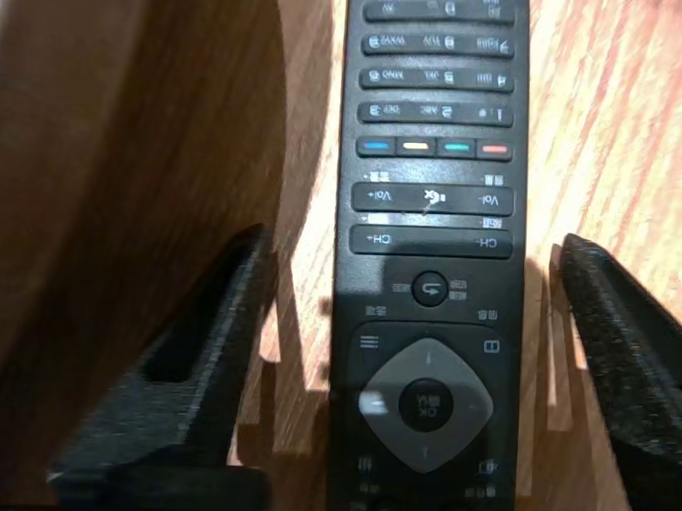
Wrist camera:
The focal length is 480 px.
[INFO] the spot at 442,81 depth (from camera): 10cm
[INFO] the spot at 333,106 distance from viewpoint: 15cm
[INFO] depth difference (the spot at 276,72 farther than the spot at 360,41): 5cm
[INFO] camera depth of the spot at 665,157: 13cm
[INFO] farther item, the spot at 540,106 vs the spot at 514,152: the spot at 540,106
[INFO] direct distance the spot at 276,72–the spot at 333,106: 2cm
